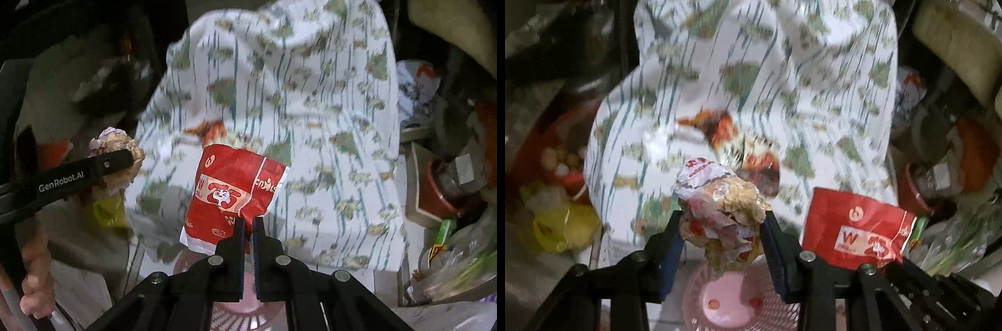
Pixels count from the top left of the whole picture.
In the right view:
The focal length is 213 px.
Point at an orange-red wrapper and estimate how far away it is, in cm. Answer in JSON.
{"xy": [742, 142], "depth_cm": 36.2}
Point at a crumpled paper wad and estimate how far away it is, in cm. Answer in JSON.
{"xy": [721, 205], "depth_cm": 11.2}
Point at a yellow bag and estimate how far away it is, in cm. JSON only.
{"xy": [562, 229], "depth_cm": 32.8}
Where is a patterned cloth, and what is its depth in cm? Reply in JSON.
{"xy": [759, 66], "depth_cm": 33.2}
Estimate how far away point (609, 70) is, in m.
0.487
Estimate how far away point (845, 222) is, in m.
0.155
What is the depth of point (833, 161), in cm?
38.7
